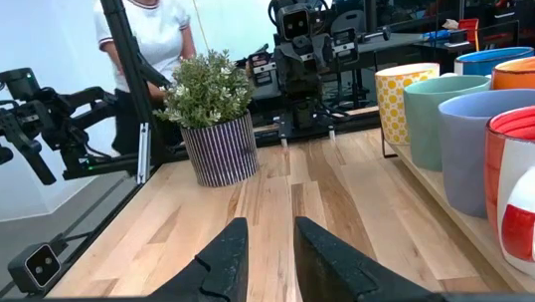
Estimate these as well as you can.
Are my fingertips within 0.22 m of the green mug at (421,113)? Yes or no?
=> no
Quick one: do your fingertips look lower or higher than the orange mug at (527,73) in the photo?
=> lower
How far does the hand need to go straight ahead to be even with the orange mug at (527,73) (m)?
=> 0.236
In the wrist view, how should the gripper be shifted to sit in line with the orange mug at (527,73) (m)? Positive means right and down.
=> +0.270, -0.039
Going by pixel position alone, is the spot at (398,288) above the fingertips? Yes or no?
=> no
